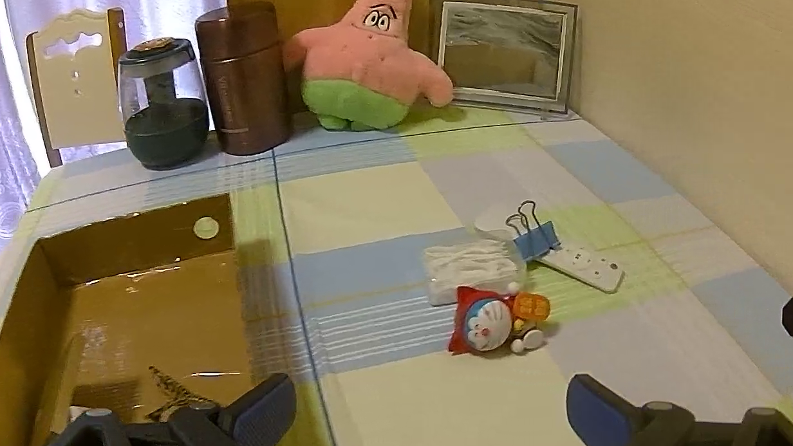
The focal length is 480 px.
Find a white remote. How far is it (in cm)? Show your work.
Position in the image: (579, 262)
Opposite edges: (551, 250), (621, 282)
Apparent size = √((621 - 551)² + (282 - 250)²) = 77 px
Actual size ≈ 7.1 cm
Distance from the camera = focal length · actual size / apparent size = 480 · 7.1 / 77 = 44.3 cm
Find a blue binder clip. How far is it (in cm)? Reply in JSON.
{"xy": [536, 239], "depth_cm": 42.3}
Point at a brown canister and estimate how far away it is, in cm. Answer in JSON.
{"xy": [239, 44], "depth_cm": 52.1}
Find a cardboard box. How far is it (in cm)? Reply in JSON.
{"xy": [118, 297], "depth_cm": 38.6}
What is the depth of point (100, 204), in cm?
51.0
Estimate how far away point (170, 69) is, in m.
0.516
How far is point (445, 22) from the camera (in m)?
0.661
